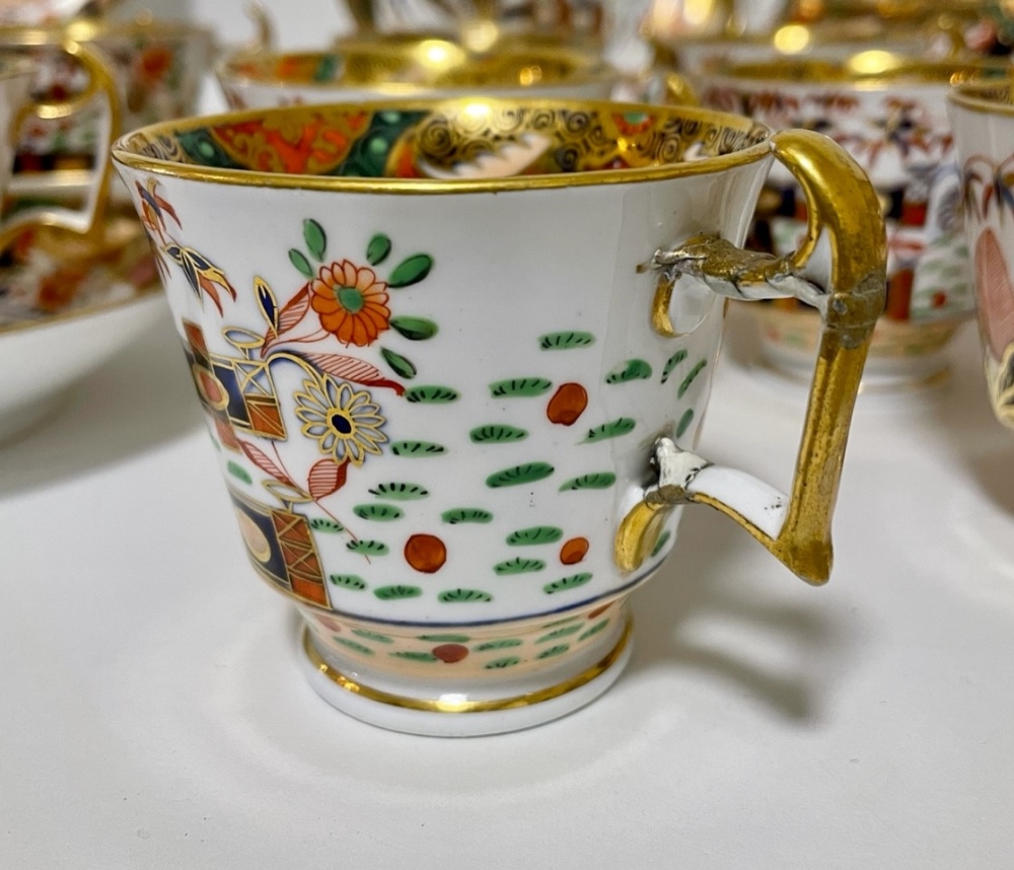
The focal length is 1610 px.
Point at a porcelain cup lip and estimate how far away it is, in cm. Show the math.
Pixel: (330, 183)
Edge pixels: (112, 152), (771, 142)
Apparent span = √((771 − 112)² + (152 − 142)²) = 659 px
Actual span ≈ 7.8 cm
Depth = focal length × actual span / apparent span = 1610 × 7.8 / 659 = 19.1 cm
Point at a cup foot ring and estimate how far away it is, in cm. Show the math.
Pixel: (462, 712)
Edge pixels: (326, 700), (614, 681)
Apparent span = √((614 − 326)² + (700 − 681)²) = 289 px
Actual span ≈ 4.0 cm
Depth = focal length × actual span / apparent span = 1610 × 4.0 / 289 = 22.3 cm
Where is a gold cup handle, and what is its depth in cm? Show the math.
Pixel: (837, 373)
Edge pixels: (739, 522), (840, 148)
Apparent span = √((840 − 739)² + (522 − 148)²) = 387 px
Actual span ≈ 4.5 cm
Depth = focal length × actual span / apparent span = 1610 × 4.5 / 387 = 18.7 cm
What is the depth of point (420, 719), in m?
0.218
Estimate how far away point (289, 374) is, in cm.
19.2
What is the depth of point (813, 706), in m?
0.222
